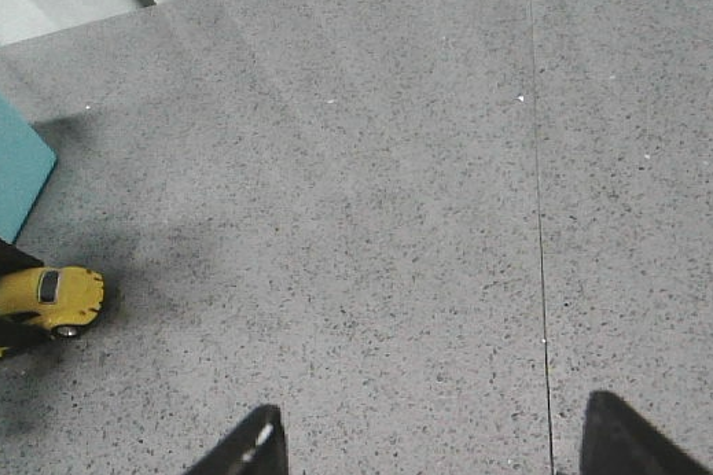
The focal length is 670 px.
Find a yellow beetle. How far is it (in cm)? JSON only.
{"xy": [57, 301], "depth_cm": 42.5}
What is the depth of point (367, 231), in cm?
43.0
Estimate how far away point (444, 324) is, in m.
0.374
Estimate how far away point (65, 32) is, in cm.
71.0
